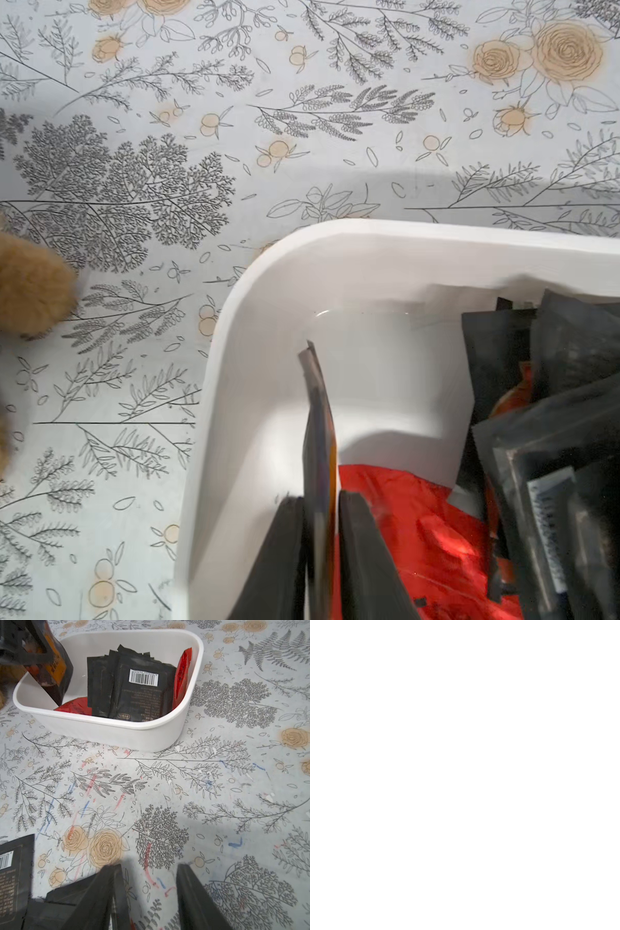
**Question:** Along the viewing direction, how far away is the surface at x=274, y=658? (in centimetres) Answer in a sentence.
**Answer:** I'd say 28.3 centimetres.

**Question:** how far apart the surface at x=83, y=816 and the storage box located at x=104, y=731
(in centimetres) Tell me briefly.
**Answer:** Roughly 9.9 centimetres.

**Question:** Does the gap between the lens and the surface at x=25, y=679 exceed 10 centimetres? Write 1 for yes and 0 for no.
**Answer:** 1

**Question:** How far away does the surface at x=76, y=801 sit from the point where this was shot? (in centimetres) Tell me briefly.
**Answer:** Maybe 21.8 centimetres.

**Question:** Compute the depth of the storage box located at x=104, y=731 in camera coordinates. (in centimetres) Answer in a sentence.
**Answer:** The storage box located at x=104, y=731 sits about 20.4 centimetres away.

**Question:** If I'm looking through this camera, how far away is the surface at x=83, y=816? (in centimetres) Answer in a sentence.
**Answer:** I'd say 20.8 centimetres.

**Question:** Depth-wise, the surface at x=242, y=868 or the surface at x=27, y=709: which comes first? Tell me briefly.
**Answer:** The surface at x=242, y=868, I think.

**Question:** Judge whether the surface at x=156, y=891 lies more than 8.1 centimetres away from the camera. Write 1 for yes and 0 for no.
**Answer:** 1

